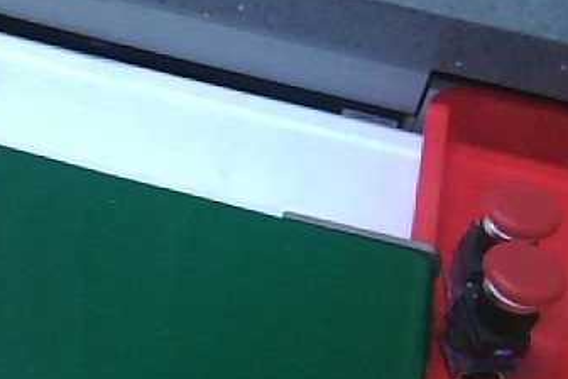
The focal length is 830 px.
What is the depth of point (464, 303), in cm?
42.2
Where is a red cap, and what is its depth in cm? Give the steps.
Location: (524, 210)
Edge pixels: (486, 210), (560, 210)
Span in the image = 560 − 486 = 74 px
Actual span ≈ 3.6 cm
Distance = focal length × actual span ÷ span in the image = 830 × 3.6 ÷ 74 = 40.4 cm
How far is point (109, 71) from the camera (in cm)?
58.3
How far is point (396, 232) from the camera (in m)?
0.504
